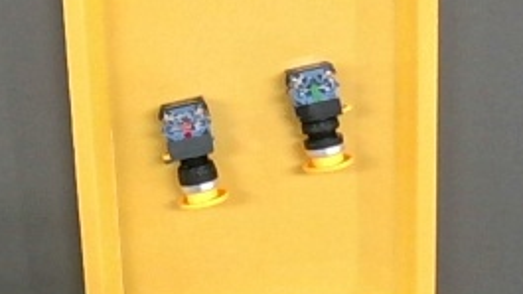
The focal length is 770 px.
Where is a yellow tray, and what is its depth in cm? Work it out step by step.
Pixel: (308, 267)
Endpoints: (75, 149), (434, 135)
Apparent size = √((434 − 75)² + (149 − 135)²) = 359 px
Actual size ≈ 26.2 cm
Depth = focal length × actual size / apparent size = 770 × 26.2 / 359 = 56.2 cm
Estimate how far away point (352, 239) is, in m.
0.60
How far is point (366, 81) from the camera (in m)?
0.58
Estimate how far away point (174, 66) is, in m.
0.57
